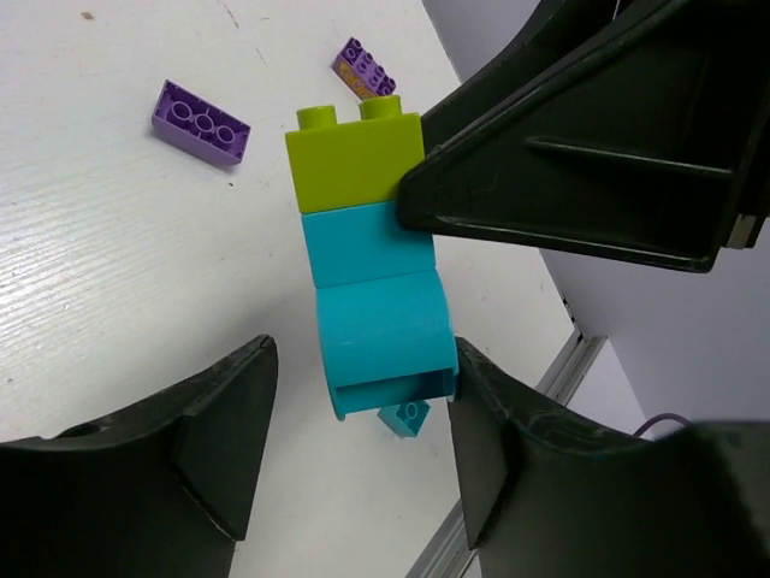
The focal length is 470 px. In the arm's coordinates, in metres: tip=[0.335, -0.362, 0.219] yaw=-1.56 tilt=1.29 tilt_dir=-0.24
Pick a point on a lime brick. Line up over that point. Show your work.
Lime brick: at (351, 163)
Spot straight below the gripper: (159, 394)
Offset right in the image ≈ -0.034 m (as if seen from straight overhead; perspective puts the point's pixel right of the landing spot)
Offset up in the image ≈ 0.033 m
Image right, in the arm's axes = (cos(yaw), sin(yaw)) = (cos(-1.56), sin(-1.56)) = (0.011, -1.000)
Image up, in the arm's axes = (-sin(yaw), cos(yaw)) = (1.000, 0.011)
Move = offset right × image right + offset up × image up = -0.034 × (0.011, -1.000) + 0.033 × (1.000, 0.011) = (0.033, 0.034) m
Target = tip + move = (0.335, -0.362) + (0.033, 0.034) = (0.368, -0.328) m
Distance to move = √(0.033² + 0.034²) = 0.047 m
Lined up before moving (within 0.02 m)? 0.047 ≥ 0.02, so no
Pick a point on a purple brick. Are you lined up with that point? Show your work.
Purple brick: at (185, 121)
Spot straight below the gripper: (159, 394)
Offset right in the image ≈ -0.018 m (as if seen from straight overhead; perspective puts the point's pixel right of the landing spot)
Offset up in the image ≈ 0.179 m
Image right, in the arm's axes = (cos(yaw), sin(yaw)) = (cos(-1.56), sin(-1.56)) = (0.011, -1.000)
Image up, in the arm's axes = (-sin(yaw), cos(yaw)) = (1.000, 0.011)
Move = offset right × image right + offset up × image up = -0.018 × (0.011, -1.000) + 0.179 × (1.000, 0.011) = (0.179, 0.020) m
Target = tip + move = (0.335, -0.362) + (0.179, 0.020) = (0.514, -0.342) m
Distance to move = √(0.179² + 0.020²) = 0.180 m
Lined up (within 0.02 m)? 0.180 ≥ 0.02, so no
